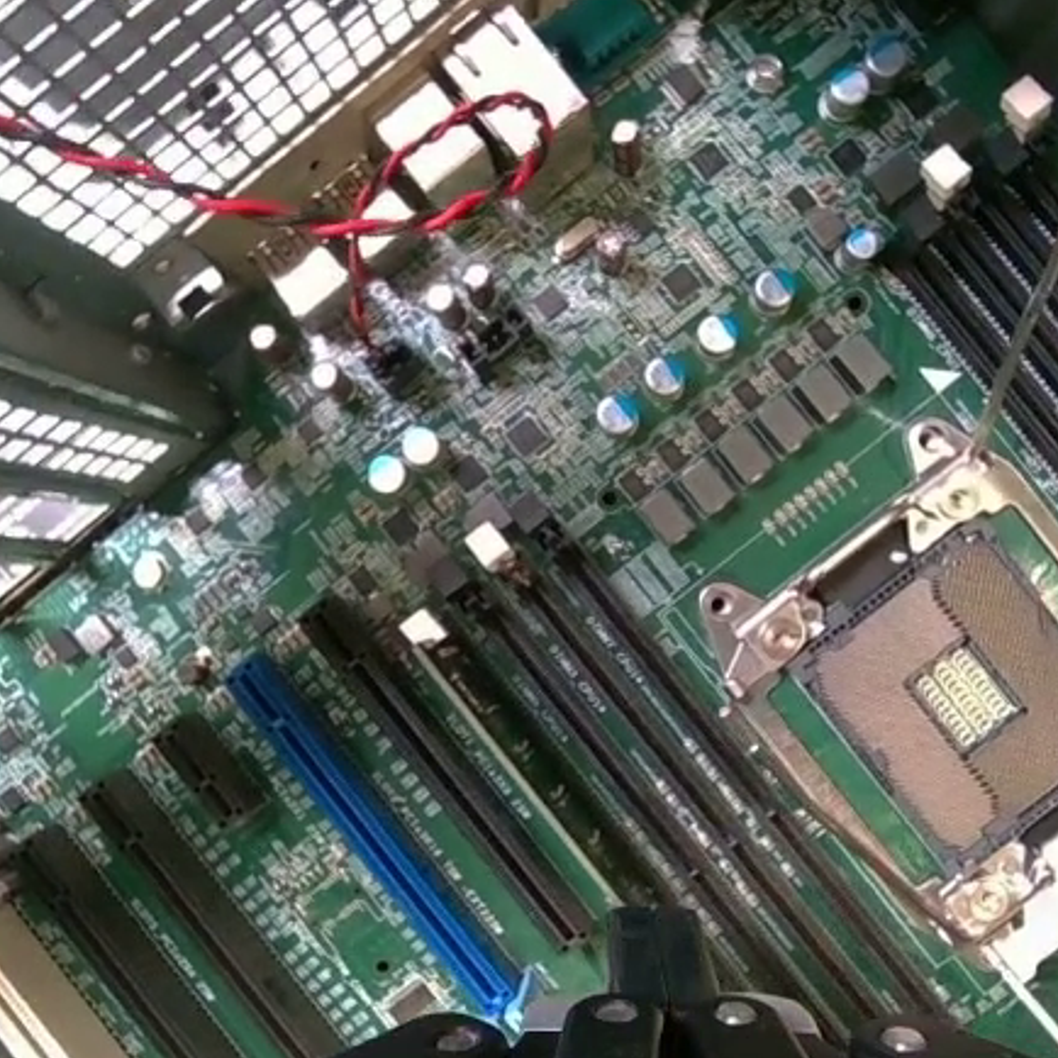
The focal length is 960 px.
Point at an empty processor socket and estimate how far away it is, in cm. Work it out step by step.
Position in the image: (971, 693)
Edges: (883, 590), (1051, 811)
Size in the image = √((1051 - 883)² + (811 - 590)²) = 278 px
Actual size ≈ 5.8 cm
Distance = focal length × actual size / size in the image = 960 × 5.8 / 278 = 20.0 cm
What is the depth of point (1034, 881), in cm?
19.7
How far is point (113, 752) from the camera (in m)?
0.212
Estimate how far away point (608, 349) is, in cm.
20.6
